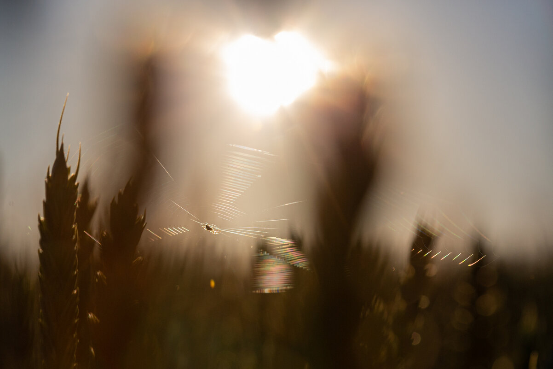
Judging by eye, the wheat stalk at (85, 275) is 0.16 metres from the camera.
